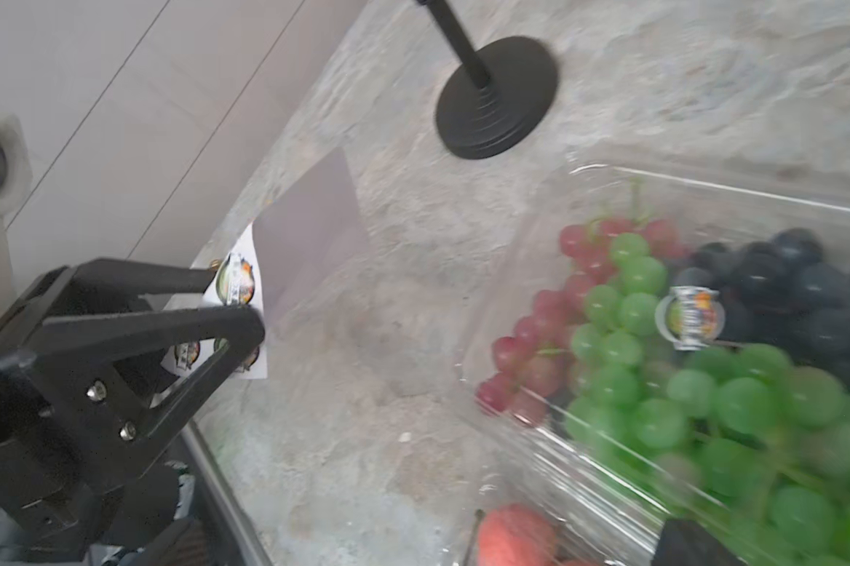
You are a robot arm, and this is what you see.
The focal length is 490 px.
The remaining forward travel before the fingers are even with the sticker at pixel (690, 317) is 9.9 centimetres.
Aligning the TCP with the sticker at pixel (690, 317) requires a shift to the right.
